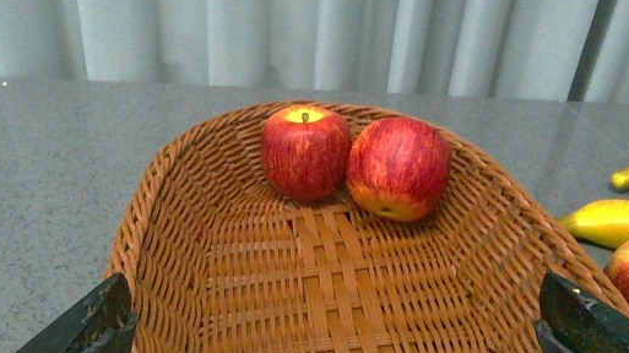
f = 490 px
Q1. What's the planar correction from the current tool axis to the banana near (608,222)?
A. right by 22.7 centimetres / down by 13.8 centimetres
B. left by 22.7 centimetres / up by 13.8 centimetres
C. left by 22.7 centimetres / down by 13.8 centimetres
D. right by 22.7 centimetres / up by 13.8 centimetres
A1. A

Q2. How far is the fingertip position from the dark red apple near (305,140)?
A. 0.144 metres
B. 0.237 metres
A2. B

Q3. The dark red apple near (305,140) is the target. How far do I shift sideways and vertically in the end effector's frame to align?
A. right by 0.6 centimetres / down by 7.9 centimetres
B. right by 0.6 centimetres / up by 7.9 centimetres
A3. A

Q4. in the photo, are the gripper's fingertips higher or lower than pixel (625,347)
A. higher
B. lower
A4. A

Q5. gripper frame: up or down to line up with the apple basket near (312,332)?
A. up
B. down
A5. B

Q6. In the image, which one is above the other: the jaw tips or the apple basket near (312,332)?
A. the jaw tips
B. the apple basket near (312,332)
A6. A

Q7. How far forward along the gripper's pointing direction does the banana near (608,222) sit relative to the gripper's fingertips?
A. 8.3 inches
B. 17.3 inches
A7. A

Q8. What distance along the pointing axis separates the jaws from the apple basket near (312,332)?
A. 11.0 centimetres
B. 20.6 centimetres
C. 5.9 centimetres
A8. A

